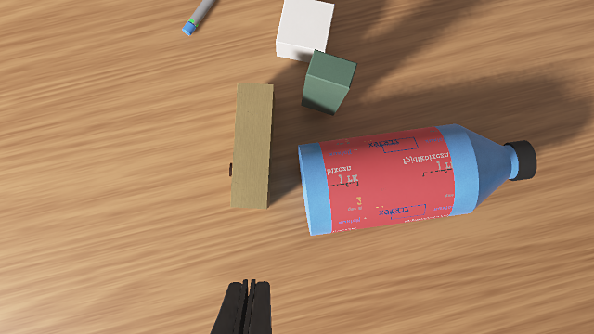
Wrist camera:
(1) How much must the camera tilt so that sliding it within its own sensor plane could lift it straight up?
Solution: 86°.
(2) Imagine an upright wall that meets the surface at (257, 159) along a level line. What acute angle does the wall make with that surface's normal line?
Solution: 0°.
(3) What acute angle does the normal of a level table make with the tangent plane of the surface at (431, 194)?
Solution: 64°.
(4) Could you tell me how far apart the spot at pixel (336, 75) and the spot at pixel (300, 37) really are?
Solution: 83 millimetres.
